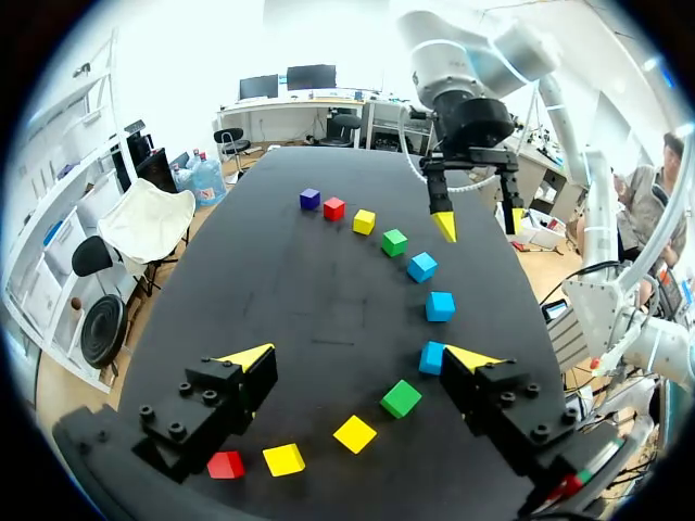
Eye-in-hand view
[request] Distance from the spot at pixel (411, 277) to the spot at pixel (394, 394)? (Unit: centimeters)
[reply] 19.2 centimeters
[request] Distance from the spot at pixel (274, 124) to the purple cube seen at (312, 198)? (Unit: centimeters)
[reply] 310.0 centimeters
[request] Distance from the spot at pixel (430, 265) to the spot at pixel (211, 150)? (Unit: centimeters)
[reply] 291.6 centimeters
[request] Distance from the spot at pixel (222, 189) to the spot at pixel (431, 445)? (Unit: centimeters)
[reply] 217.2 centimeters
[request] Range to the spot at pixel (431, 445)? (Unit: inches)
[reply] 7.4 inches
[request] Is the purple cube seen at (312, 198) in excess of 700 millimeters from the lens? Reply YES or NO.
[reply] NO
